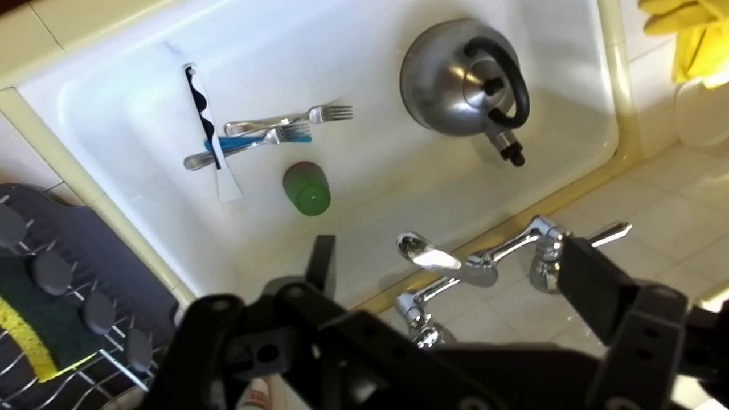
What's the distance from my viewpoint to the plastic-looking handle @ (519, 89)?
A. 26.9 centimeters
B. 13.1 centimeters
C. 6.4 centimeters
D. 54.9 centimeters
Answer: D
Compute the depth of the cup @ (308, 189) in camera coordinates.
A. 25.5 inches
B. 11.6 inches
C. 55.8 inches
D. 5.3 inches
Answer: A
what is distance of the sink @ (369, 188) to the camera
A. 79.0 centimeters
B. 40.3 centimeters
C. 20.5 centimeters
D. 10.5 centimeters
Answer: A
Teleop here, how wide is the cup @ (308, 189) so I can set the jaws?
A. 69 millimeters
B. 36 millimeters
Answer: A
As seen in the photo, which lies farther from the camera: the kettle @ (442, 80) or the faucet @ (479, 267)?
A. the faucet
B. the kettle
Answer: B
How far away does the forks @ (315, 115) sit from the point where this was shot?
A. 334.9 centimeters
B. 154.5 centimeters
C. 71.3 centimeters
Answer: C
